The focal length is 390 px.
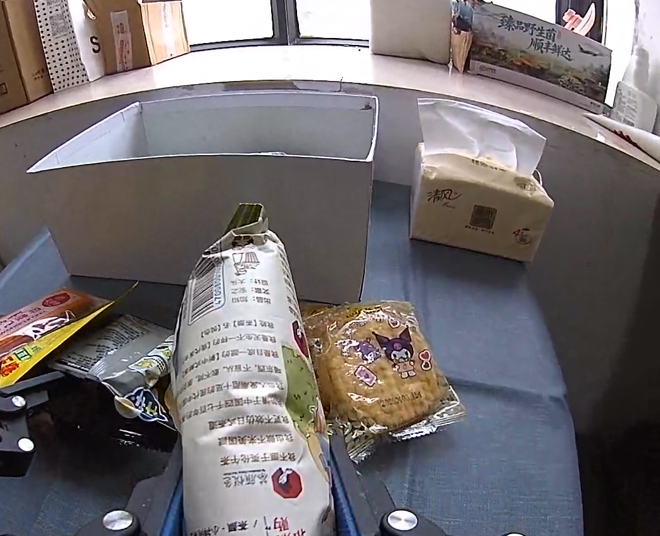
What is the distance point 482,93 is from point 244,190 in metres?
0.40

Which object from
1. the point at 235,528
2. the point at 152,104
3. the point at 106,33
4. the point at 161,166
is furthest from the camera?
the point at 106,33

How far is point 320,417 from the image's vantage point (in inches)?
4.01

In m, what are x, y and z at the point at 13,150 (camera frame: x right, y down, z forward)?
(-0.528, -0.244, 0.498)

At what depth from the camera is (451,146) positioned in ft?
1.21

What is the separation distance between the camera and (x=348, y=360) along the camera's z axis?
0.22 metres

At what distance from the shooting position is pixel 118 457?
0.19 meters

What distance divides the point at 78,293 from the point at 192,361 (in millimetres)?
254

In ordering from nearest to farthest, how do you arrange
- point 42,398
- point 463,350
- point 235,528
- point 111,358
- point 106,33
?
point 235,528, point 42,398, point 111,358, point 463,350, point 106,33

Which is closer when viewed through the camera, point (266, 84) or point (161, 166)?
point (161, 166)

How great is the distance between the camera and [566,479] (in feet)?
0.64

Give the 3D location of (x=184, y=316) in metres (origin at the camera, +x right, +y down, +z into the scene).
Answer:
(-0.047, 0.015, 0.118)

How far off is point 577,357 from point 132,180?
72.6cm

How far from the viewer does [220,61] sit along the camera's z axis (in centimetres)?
63.9

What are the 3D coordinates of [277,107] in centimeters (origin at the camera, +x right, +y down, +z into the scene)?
(-5.1, -18.4, 41.2)

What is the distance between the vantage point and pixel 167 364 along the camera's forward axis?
0.666ft

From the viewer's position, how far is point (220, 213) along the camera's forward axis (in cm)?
26.9

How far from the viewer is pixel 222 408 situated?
0.09 meters

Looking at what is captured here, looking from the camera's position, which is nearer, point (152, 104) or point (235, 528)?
point (235, 528)

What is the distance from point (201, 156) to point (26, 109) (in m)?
0.65

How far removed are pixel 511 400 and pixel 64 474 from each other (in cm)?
30.4

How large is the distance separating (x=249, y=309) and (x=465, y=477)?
0.17m

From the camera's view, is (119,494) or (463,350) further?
(463,350)
